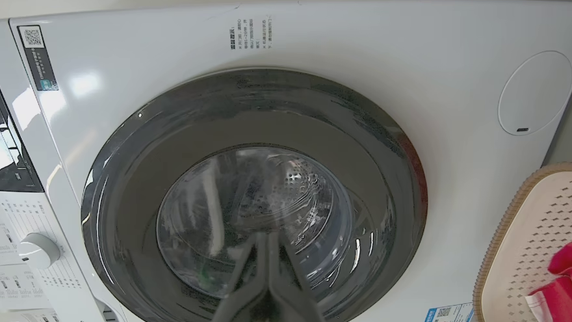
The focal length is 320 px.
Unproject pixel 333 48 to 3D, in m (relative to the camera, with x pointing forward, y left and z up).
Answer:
(0.414, -0.056, 0.134)

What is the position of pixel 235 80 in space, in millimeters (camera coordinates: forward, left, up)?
(384, 59, 91)

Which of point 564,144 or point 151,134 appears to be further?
point 564,144

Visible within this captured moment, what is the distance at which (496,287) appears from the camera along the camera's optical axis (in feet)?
1.543

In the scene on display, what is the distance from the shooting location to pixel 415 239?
50.9 centimetres

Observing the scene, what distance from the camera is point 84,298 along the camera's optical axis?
0.517 metres

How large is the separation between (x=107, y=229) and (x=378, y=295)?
46.8cm

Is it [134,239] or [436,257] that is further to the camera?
[436,257]

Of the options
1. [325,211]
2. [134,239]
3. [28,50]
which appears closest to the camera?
[28,50]

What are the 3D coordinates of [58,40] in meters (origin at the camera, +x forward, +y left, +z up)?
(0.368, 0.262, 0.139)

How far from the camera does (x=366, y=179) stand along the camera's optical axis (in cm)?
46.3

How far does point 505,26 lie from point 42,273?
0.768 meters

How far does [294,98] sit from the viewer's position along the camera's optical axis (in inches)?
15.67

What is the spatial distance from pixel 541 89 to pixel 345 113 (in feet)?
0.958

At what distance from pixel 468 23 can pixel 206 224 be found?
45.7 cm

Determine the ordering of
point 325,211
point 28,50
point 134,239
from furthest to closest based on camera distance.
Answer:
1. point 325,211
2. point 134,239
3. point 28,50

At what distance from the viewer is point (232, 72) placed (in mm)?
381

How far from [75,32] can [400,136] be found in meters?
0.412

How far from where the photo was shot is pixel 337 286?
56.0 centimetres

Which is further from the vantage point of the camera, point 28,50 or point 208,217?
point 208,217

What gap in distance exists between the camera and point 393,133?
17.07 inches

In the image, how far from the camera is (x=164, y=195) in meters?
0.440

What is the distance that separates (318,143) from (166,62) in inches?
8.29
